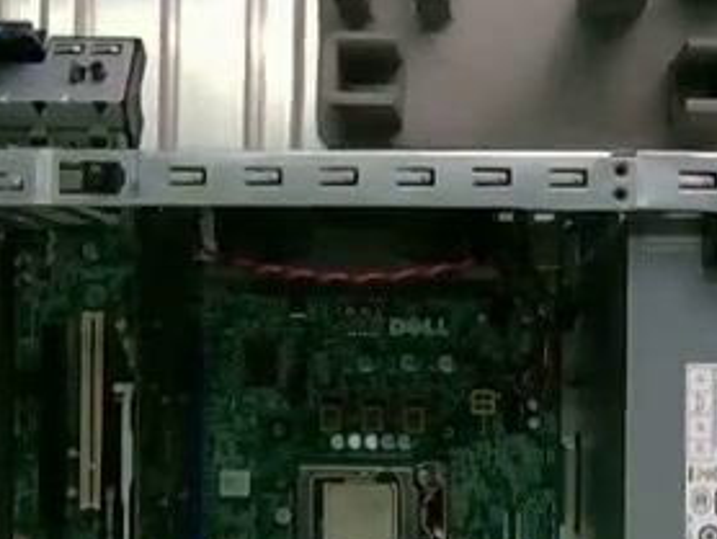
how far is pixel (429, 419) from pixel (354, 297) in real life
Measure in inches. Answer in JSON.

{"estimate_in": 2.5}

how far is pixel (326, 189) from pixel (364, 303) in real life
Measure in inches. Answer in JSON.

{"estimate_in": 6.2}

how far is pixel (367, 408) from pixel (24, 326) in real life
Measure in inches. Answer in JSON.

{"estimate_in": 6.2}

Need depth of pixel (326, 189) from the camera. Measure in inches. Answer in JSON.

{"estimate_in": 11.8}

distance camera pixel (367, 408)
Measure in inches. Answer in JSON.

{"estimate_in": 17.3}

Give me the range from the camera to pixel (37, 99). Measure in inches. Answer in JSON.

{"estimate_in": 13.9}

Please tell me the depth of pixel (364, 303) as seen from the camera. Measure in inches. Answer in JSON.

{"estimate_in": 17.8}

